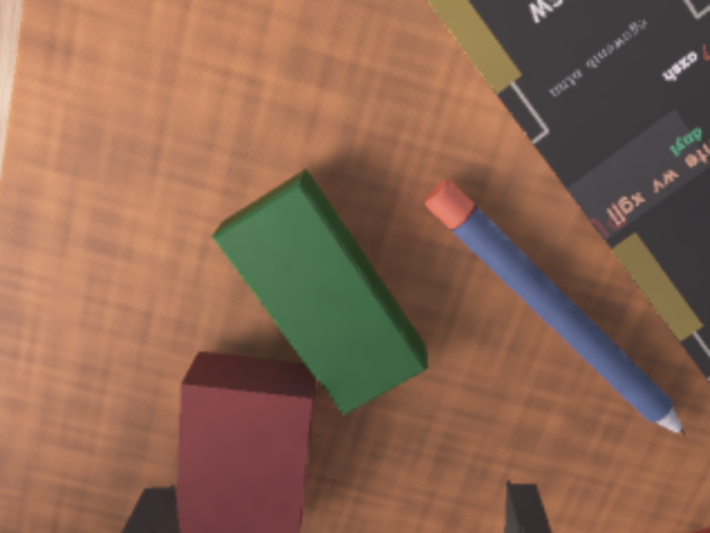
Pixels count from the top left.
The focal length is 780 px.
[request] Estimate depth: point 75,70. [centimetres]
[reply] 23.8 centimetres
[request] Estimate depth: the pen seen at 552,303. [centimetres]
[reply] 24.4 centimetres
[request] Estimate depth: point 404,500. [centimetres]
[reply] 28.4 centimetres
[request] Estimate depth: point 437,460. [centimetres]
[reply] 27.7 centimetres
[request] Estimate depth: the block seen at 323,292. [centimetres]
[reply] 23.8 centimetres
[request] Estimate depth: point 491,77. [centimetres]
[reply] 21.6 centimetres
